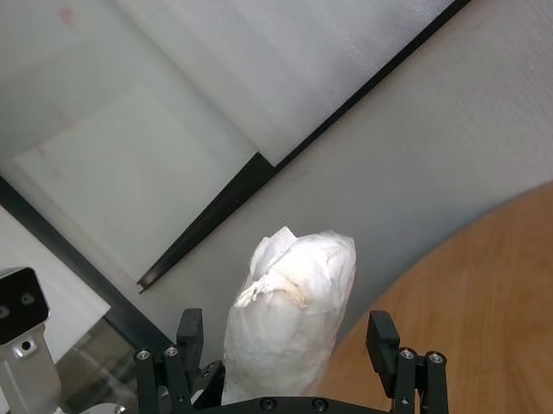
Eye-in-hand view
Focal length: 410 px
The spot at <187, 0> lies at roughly 24.4 inches from the camera.
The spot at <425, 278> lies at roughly 22.3 inches from the camera.
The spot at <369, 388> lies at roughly 18.3 inches from the camera.
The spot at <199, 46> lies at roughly 26.1 inches from the camera.
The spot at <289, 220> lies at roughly 34.8 inches from the camera.
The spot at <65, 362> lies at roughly 89.1 inches from the camera.
